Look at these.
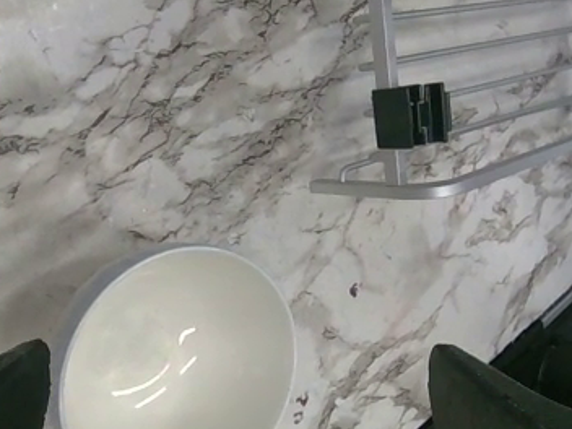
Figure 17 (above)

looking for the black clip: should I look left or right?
right

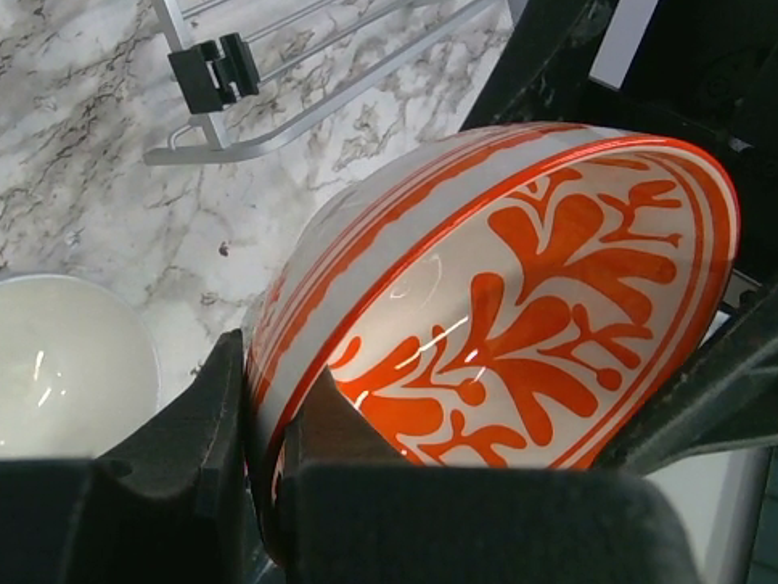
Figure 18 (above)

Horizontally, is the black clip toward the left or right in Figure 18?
left

